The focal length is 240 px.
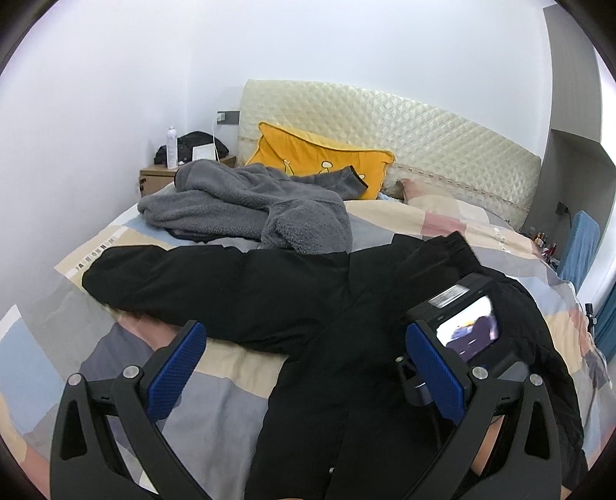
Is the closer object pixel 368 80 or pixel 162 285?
pixel 162 285

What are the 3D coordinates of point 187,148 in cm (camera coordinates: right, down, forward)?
(-66.6, -59.2, 112.3)

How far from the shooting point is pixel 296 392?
244 millimetres

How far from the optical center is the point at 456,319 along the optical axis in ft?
0.483

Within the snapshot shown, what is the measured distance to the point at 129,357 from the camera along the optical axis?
0.246 meters

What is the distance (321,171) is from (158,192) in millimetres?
641

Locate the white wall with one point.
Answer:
[116,96]

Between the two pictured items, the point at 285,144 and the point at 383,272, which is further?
the point at 285,144

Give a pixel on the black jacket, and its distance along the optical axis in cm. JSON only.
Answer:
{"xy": [269, 292], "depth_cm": 33.5}

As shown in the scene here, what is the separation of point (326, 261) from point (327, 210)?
0.168 meters

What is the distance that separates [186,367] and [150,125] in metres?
1.414

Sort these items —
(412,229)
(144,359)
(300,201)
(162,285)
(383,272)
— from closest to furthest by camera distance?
(144,359)
(162,285)
(383,272)
(300,201)
(412,229)

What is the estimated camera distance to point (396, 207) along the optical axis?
725mm

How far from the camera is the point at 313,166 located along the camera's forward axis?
3.186 feet

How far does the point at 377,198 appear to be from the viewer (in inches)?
37.72

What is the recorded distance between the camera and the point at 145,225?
1.787 feet

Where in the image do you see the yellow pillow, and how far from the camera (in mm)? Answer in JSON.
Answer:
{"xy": [320, 161], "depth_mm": 969}

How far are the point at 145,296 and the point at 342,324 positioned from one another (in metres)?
0.304

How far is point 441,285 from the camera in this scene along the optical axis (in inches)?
10.12

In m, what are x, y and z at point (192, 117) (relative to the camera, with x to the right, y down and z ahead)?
(-0.726, -0.872, 1.219)
